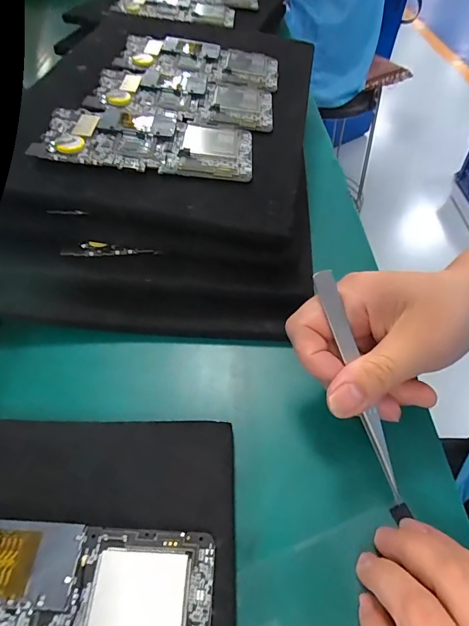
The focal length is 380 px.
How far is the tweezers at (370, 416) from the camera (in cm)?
19.9
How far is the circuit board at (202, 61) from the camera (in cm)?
37.6
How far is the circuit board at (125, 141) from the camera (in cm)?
28.4
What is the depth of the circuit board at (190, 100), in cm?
33.0
